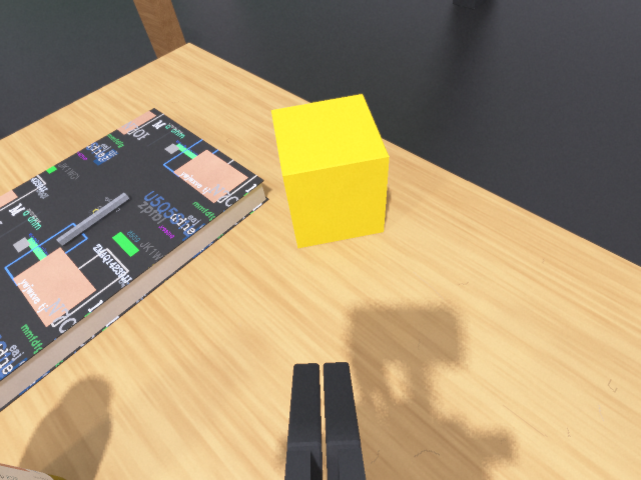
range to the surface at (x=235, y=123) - 38.8 cm
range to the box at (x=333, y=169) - 23.7 cm
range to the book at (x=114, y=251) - 27.5 cm
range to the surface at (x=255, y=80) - 43.1 cm
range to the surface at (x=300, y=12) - 188.8 cm
